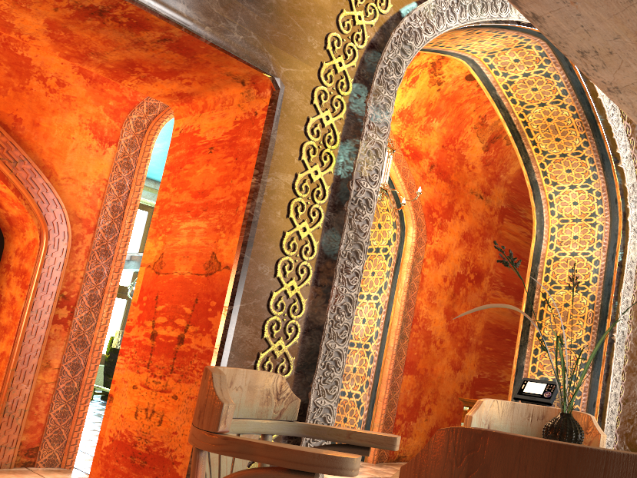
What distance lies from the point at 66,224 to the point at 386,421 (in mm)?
4583

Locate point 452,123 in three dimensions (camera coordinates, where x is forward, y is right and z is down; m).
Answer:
(9.27, 1.84, -1.65)

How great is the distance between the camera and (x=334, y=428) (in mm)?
2367

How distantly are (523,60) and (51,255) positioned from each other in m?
4.54

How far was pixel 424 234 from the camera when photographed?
9.20 m

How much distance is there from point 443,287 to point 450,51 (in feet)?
13.5

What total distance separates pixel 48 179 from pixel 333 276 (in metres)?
3.33

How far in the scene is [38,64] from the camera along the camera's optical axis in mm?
6332

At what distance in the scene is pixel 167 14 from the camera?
349cm

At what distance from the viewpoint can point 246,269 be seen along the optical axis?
3.72 meters

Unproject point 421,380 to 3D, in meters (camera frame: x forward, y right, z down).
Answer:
(9.15, 1.45, 2.01)

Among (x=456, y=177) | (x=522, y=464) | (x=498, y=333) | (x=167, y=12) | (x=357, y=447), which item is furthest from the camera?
(x=498, y=333)

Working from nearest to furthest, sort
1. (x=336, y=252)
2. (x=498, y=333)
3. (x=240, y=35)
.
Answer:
(x=240, y=35), (x=336, y=252), (x=498, y=333)

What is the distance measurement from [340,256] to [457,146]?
6033mm

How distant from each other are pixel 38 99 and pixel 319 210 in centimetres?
339

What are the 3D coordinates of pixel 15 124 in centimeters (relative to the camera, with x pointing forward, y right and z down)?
(622, -240, -91)

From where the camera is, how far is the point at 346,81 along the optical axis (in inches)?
164

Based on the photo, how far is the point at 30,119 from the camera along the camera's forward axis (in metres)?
6.28

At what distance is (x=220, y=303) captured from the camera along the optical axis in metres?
3.73

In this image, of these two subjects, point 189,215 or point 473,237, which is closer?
point 189,215

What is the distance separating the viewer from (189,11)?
3.56m

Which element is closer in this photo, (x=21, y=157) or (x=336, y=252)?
(x=336, y=252)

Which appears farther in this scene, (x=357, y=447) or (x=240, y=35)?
(x=240, y=35)
